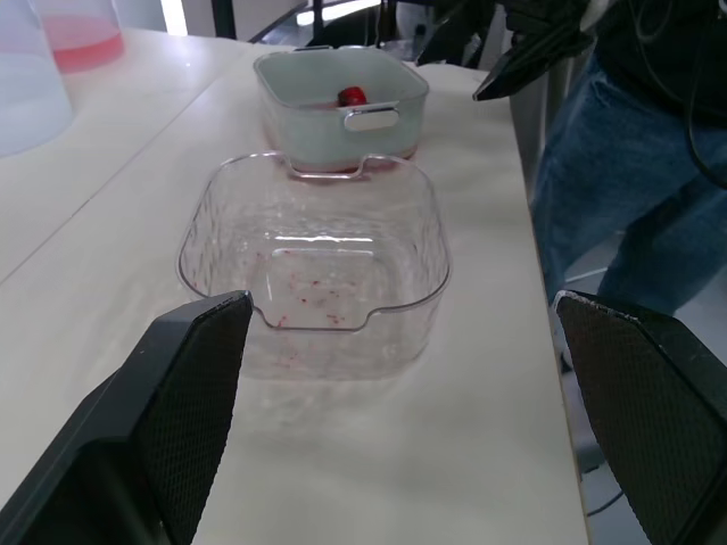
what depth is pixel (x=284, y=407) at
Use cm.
25.5 centimetres.
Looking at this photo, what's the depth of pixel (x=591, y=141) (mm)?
622 millimetres.
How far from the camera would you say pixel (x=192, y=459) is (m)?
0.068 metres.
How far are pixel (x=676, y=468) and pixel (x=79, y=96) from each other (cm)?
65.3 centimetres.
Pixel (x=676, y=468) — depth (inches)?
2.5 inches.
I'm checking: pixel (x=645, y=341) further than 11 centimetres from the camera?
No.
